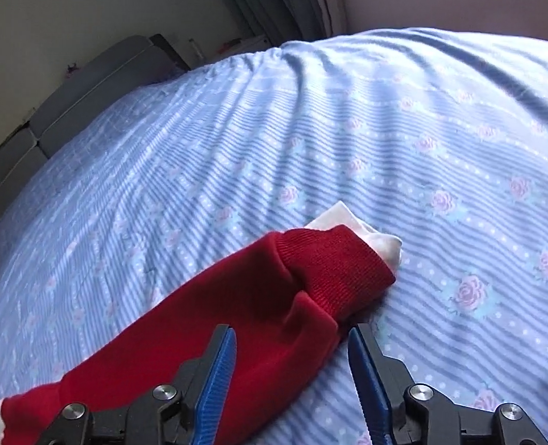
The point at <231, 164> is how far from the camera? Tell me briefly. -> Close to 357 millimeters.
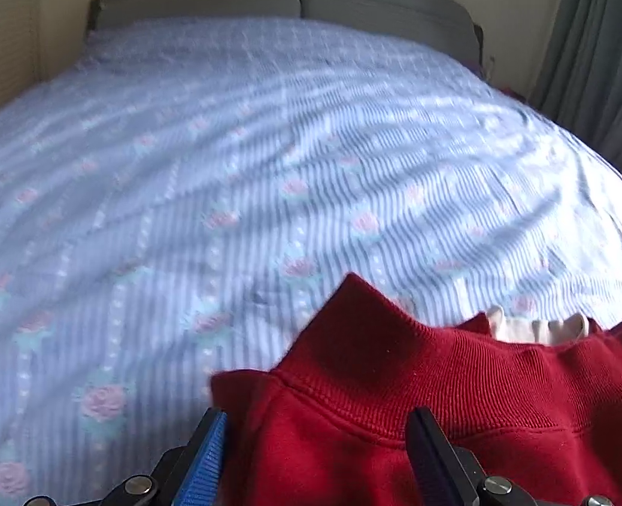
The point at <302, 133> is how far from the camera? Tell me briefly. -> Close to 391 millimeters.
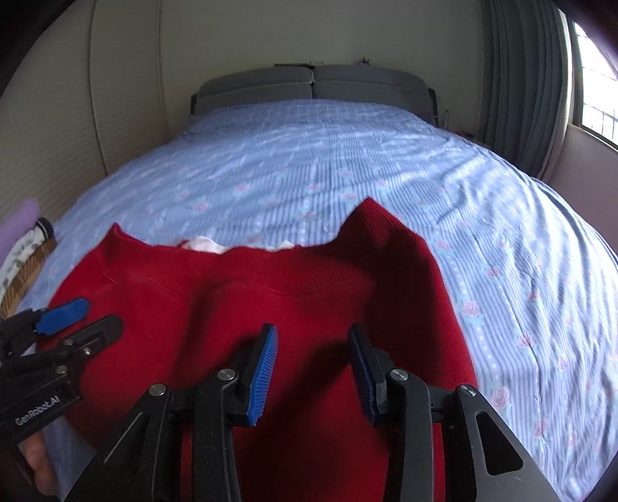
The point at <199, 136> is how far from the camera? Tell me briefly. -> Close to 939 millimeters.
